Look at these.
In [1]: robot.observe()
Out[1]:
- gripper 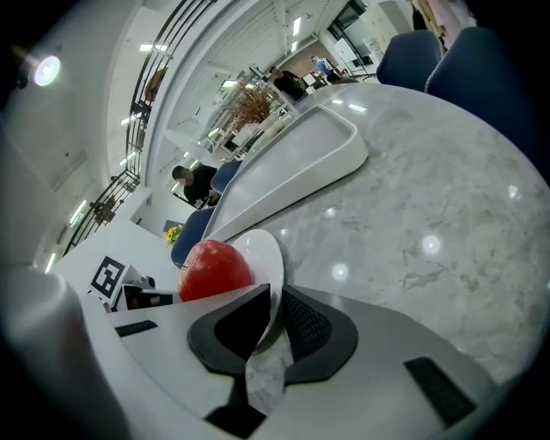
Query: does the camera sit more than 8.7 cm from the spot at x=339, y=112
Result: Yes
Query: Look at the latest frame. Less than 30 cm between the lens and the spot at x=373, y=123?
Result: Yes
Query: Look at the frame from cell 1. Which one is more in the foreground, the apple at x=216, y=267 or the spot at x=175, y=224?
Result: The apple at x=216, y=267
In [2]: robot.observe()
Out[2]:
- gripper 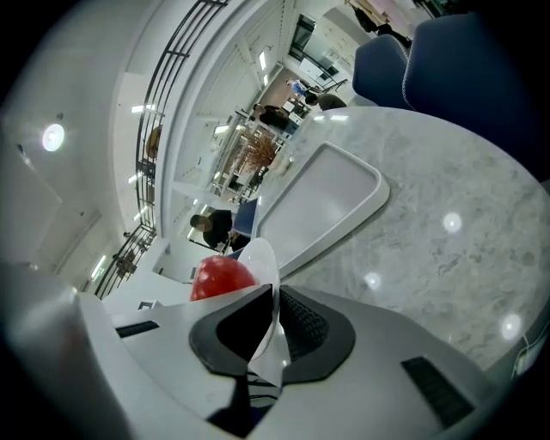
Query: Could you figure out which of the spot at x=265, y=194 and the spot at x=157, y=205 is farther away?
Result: The spot at x=157, y=205
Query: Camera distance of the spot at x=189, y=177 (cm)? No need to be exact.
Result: 329 cm
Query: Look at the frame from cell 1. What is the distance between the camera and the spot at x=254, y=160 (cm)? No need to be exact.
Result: 37 cm
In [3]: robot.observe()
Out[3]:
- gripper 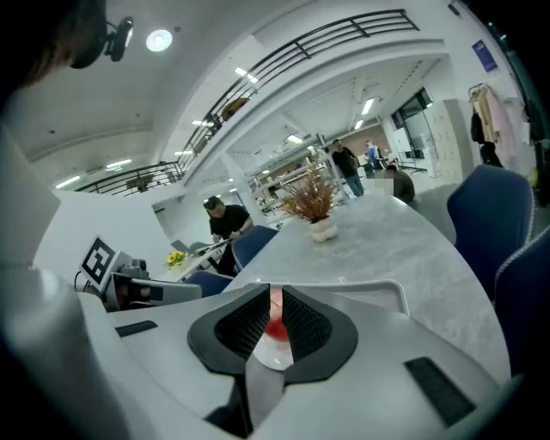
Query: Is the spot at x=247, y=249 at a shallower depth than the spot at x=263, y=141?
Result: Yes
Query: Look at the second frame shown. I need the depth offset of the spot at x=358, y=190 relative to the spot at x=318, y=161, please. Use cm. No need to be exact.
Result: -14 cm
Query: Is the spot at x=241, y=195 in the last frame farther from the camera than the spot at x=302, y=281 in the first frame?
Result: Yes
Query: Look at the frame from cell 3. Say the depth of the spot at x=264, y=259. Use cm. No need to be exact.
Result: 55 cm
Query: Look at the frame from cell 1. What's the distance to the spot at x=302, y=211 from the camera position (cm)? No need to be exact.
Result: 14 cm
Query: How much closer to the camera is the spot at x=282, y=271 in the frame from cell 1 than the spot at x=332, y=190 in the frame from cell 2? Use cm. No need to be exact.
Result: 12 cm
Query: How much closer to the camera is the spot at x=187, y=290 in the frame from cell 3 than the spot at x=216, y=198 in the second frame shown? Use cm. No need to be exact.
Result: 272 cm
